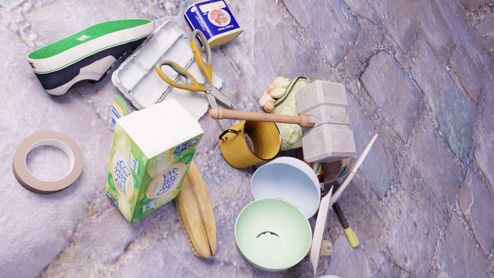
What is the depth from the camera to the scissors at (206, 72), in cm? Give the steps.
Edge pixels: (198, 29), (232, 108)
True size parallel to the image plane ~ 18.3 cm
Size in pixels = sqrt((232 - 198)**2 + (108 - 29)**2) = 86 px
Focal length ~ 350 px
Distance from the camera = focal length * true size / size in pixels = 350 * 18.3 / 86 = 74.5 cm
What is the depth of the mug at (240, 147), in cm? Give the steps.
Edge pixels: (219, 143), (281, 143)
True size parallel to the image plane ~ 13.1 cm
Size in pixels = 281 - 219 = 62 px
Distance from the camera = focal length * true size / size in pixels = 350 * 13.1 / 62 = 74.0 cm
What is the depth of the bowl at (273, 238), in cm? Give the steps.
Edge pixels: (234, 234), (312, 234)
True size parallel to the image plane ~ 15.6 cm
Size in pixels = 312 - 234 = 78 px
Distance from the camera = focal length * true size / size in pixels = 350 * 15.6 / 78 = 70.0 cm
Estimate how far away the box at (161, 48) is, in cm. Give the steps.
Edge pixels: (139, 45), (205, 112)
True size parallel to the image plane ~ 19.2 cm
Size in pixels = sqrt((205 - 139)**2 + (112 - 45)**2) = 94 px
Distance from the camera = focal length * true size / size in pixels = 350 * 19.2 / 94 = 71.5 cm
